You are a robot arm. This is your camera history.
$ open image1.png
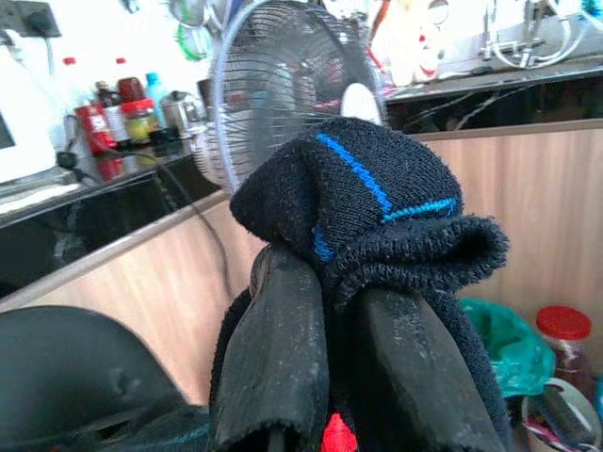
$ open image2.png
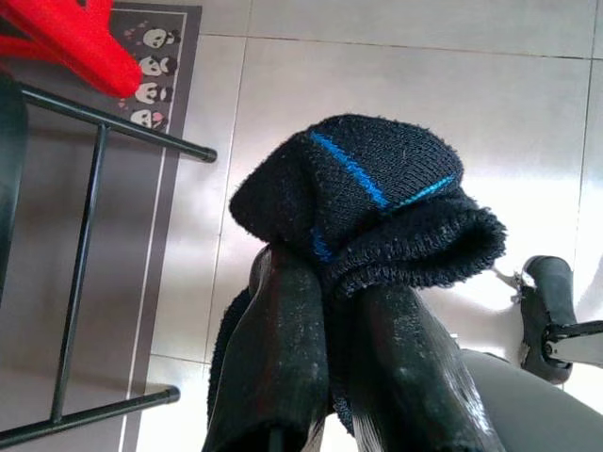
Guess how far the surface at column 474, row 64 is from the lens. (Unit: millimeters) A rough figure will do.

624 mm

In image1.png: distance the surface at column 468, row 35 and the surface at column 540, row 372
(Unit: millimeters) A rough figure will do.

965 mm

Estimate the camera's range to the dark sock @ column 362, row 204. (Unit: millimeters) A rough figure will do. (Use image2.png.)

72 mm

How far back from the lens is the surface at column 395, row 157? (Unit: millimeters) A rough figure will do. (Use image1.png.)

79 mm

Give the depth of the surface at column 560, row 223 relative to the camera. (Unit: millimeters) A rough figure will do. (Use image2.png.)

603 mm

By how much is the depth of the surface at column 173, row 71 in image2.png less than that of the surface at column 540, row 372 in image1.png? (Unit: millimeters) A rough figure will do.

133 mm

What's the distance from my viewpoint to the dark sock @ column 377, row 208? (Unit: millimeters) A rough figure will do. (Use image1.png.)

73 mm

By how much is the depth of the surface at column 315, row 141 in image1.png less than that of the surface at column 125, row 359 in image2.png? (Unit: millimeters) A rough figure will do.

568 mm

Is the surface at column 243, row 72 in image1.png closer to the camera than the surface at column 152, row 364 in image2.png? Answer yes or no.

yes

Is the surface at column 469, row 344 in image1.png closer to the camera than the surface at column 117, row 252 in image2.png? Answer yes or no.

yes

